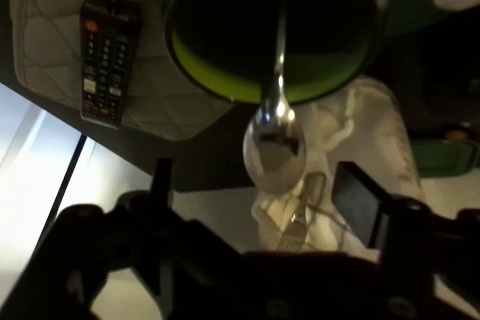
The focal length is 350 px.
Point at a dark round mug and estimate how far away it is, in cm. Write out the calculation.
Location: (220, 11)
Edge pixels: (164, 41), (379, 41)
Size in the image = 379 - 164 = 215 px
Physical size ≈ 9.8 cm
Distance = focal length × physical size / size in the image = 350 × 9.8 / 215 = 16.0 cm
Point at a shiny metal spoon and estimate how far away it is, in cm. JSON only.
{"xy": [273, 140], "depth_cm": 18.5}
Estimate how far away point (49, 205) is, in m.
0.95
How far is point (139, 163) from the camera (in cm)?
62.1
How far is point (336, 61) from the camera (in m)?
0.17
